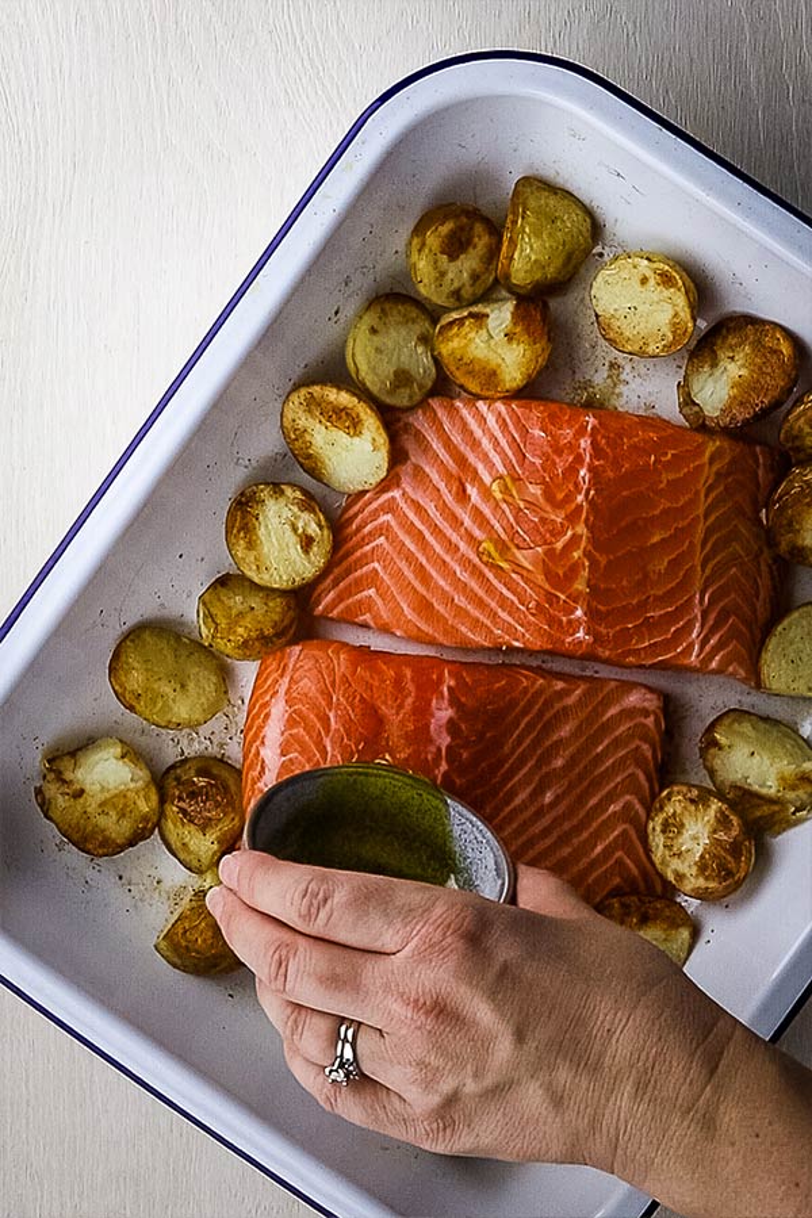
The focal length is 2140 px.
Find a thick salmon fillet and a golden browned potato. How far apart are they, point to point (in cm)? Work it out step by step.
Thick salmon fillet: pixel (563, 536), depth: about 70.3 cm
Golden browned potato: pixel (99, 796), depth: about 70.4 cm
Difference across the image: about 17.5 cm
Depth difference = 70.4 - 70.3 = 0.1 cm
Distance = sqrt(difference across the image^2 + depth difference^2) = sqrt(17.5^2 + 0.1^2) = 17.5 cm
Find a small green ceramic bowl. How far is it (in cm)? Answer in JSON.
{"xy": [380, 827], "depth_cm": 64.3}
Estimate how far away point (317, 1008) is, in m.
0.575
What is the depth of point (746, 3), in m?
0.728
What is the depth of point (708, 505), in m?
0.709
